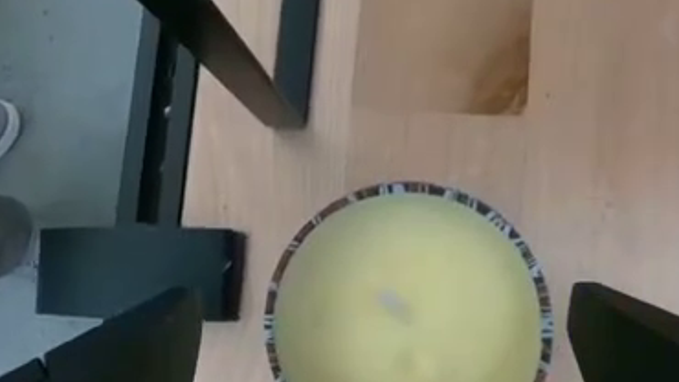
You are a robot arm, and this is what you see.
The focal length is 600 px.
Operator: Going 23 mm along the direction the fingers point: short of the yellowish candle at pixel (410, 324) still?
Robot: No
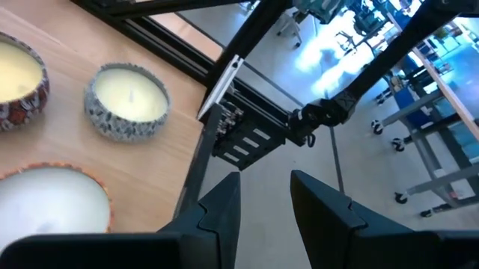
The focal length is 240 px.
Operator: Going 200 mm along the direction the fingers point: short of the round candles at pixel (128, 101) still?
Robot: No
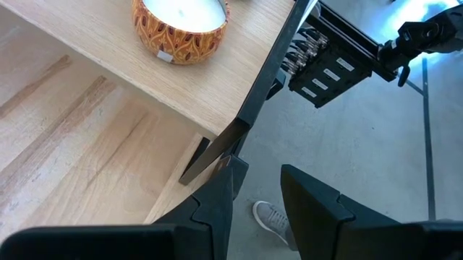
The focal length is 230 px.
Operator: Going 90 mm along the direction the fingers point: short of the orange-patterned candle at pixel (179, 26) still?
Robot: No
